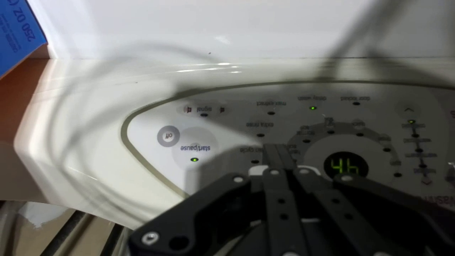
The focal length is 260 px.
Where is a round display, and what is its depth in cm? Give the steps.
Location: (343, 162)
Endpoints: (323, 165), (366, 163)
Apparent size = √((366 − 323)² + (165 − 163)²) = 43 px
Real size ≈ 3.4 cm
Depth = focal length × real size / apparent size = 260 × 3.4 / 43 = 20.6 cm
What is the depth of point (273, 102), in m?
0.222
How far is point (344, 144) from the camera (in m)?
0.207
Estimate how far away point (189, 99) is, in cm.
22.5
